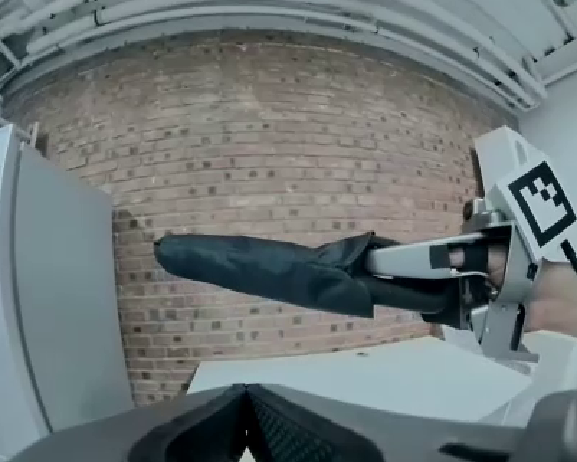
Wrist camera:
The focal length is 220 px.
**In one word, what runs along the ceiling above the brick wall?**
Pipes

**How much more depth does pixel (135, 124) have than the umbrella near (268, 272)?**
67.1 centimetres

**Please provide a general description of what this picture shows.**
A gripper device bearing a black-and-white square marker holds a folded dark umbrella above a white surface, with a brick wall behind and a gray panel at the left.

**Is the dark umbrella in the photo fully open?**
No, it is folded.

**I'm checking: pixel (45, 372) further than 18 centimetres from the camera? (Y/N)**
Y

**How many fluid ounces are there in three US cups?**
Three US cups equal 24 US fluid ounces.

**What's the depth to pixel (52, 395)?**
23.3 centimetres

